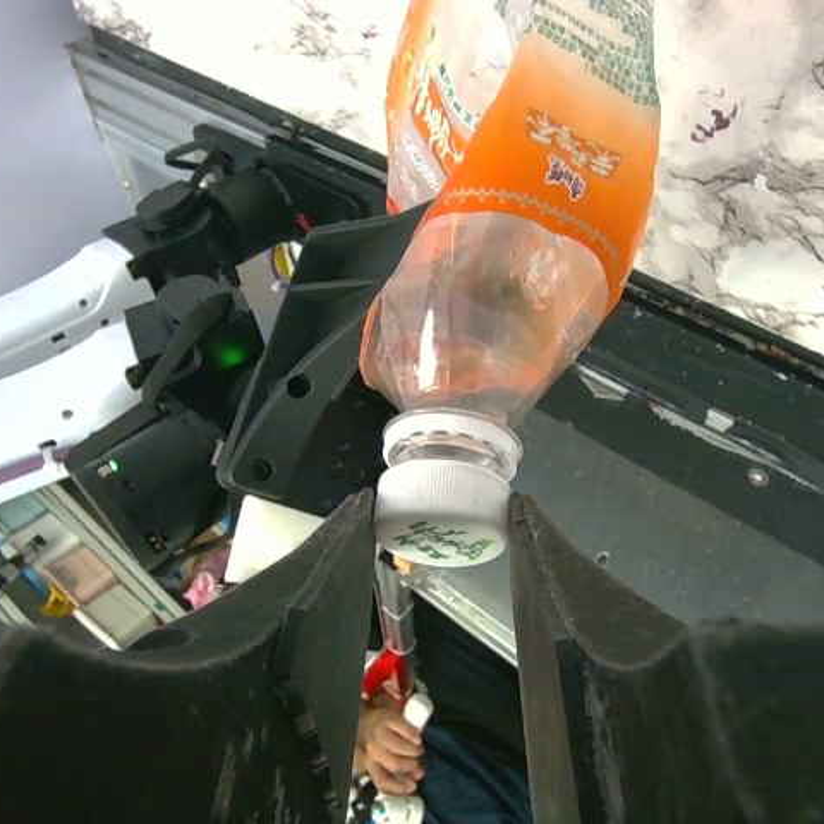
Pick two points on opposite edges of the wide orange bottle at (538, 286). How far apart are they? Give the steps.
Actual span ≈ 4.8 cm
Edge pixels: (417, 231), (605, 316)
Span in the image = √((605 - 417)² + (316 - 231)²) = 206 px
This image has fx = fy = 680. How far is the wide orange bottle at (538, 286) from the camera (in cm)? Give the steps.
Distance = focal length × actual span / span in the image = 680 × 4.8 / 206 = 15.8 cm
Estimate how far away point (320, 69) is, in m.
0.45
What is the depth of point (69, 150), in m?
0.69
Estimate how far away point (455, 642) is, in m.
1.08
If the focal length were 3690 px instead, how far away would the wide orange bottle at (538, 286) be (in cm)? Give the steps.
Distance = focal length × actual span / span in the image = 3690 × 4.8 / 206 = 86.0 cm
